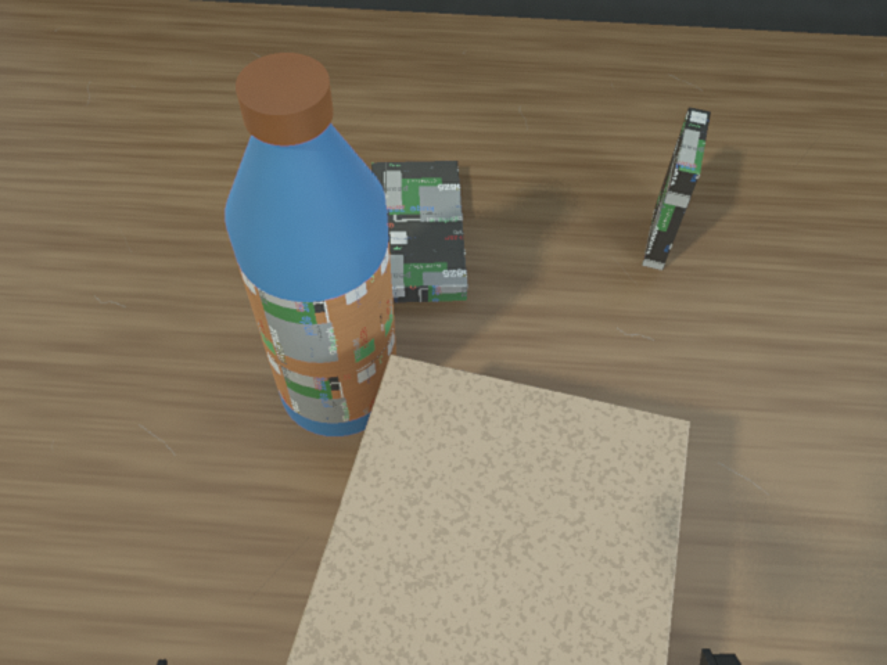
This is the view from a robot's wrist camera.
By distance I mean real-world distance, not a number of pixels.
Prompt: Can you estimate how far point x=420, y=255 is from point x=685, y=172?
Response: roughly 0.146 meters

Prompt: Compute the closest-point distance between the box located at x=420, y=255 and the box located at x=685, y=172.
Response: roughly 0.102 meters

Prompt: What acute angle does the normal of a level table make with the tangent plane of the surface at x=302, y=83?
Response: roughly 90°

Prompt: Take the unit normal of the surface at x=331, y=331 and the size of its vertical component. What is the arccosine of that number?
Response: roughly 90°

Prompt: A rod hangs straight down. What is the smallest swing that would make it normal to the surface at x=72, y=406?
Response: roughly 0°

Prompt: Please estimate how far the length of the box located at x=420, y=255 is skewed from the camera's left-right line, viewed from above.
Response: roughly 87°

